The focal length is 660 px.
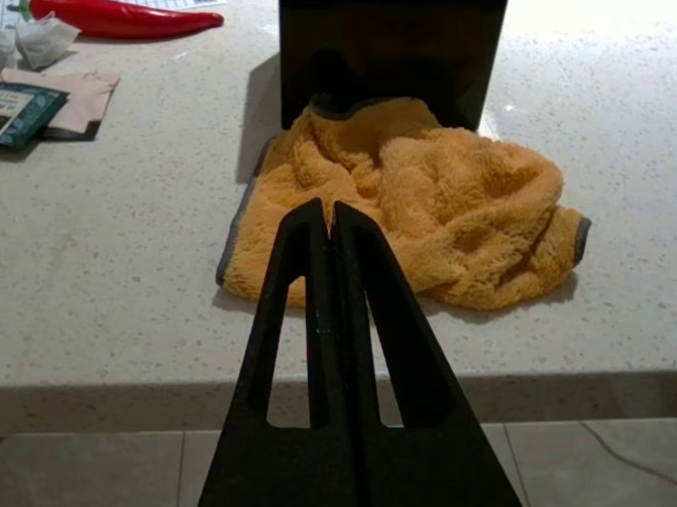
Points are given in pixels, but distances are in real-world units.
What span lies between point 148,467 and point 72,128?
0.84 metres

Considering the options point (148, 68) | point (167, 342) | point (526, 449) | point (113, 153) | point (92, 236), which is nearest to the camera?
point (167, 342)

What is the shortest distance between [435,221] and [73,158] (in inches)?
9.15

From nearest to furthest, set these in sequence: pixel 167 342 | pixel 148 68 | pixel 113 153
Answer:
pixel 167 342 → pixel 113 153 → pixel 148 68

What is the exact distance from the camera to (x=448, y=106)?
44.0 cm

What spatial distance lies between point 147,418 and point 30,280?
100mm

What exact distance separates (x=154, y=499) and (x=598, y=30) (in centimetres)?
94.5

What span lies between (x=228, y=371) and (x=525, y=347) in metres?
0.14

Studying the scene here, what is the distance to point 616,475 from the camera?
1.16 metres

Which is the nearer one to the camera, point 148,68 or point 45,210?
point 45,210

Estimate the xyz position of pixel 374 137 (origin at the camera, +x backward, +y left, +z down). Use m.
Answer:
(-0.403, -0.022, -0.071)

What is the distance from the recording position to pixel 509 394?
306 mm

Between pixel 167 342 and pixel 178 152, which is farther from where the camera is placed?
pixel 178 152

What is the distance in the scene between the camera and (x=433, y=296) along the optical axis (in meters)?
0.33

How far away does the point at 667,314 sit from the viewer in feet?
1.09

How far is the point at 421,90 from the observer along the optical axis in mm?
430

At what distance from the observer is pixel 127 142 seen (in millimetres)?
426

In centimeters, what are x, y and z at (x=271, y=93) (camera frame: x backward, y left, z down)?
(-48.7, 5.0, -12.0)

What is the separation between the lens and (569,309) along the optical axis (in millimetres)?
331

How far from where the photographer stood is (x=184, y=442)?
1.15 meters

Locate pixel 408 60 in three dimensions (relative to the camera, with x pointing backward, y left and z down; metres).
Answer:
(-0.414, -0.043, -0.121)

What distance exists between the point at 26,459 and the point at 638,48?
1111 millimetres

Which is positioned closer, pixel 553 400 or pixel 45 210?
pixel 553 400
